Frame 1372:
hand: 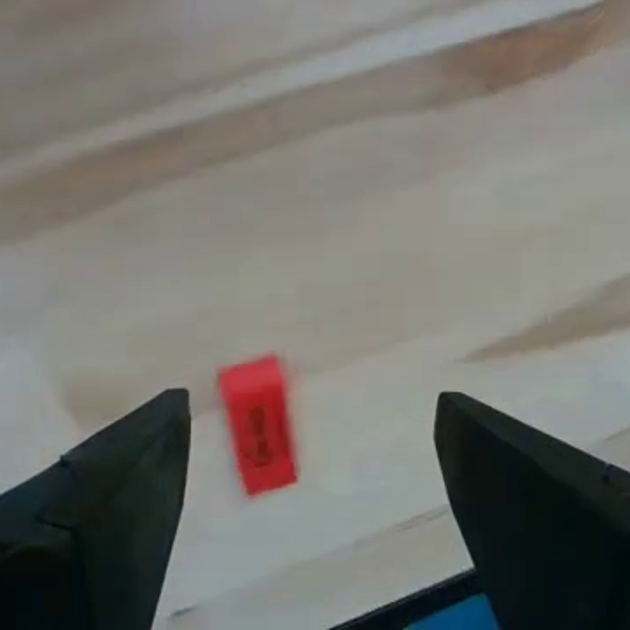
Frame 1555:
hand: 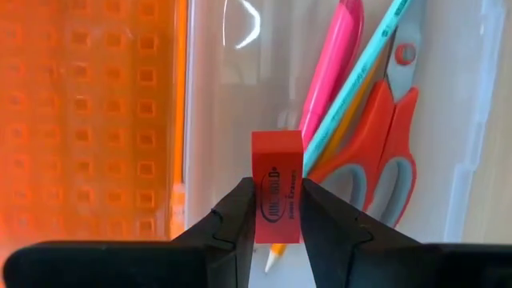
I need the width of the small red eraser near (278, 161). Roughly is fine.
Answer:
Approx. 17 mm.
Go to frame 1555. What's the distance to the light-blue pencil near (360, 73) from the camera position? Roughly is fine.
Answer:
Approx. 127 mm.
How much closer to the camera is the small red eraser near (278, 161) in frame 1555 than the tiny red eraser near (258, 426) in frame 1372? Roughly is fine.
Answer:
99 mm.
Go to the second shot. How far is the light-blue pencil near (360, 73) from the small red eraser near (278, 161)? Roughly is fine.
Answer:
Approx. 69 mm.
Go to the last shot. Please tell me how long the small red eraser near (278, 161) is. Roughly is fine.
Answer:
Approx. 47 mm.
